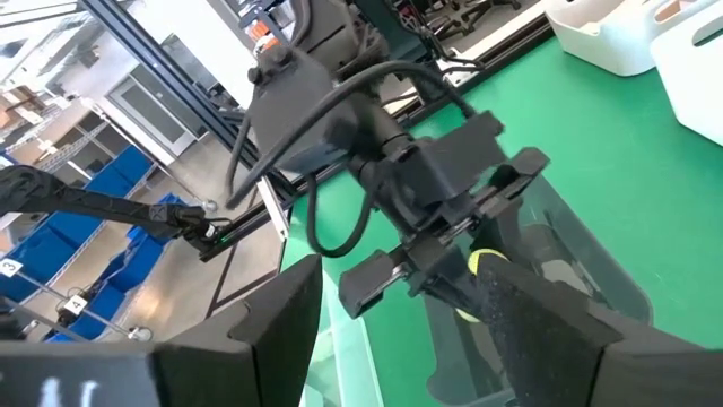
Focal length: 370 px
Query: I need to know if the surface at (460, 356) is closer than 0.53 metres to the camera. Return JSON.
Result: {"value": true}
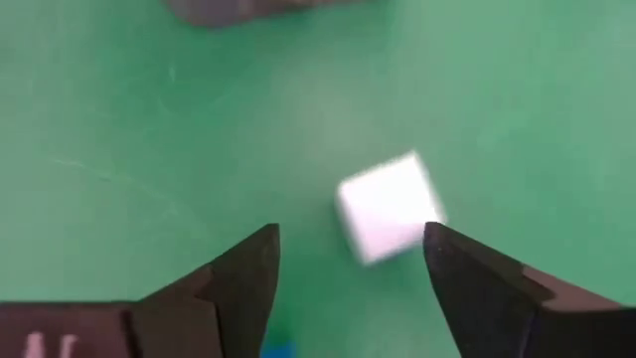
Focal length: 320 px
Query: I need to know if the surface at (157, 57) is closer than 0.29 metres to the camera. Return JSON.
Result: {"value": true}
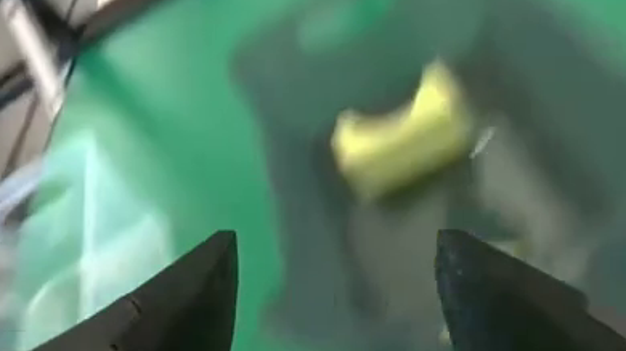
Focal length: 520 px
Query: I need to know if the surface at (520, 10) is closer than 0.1 metres to the camera. Return JSON.
Result: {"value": false}
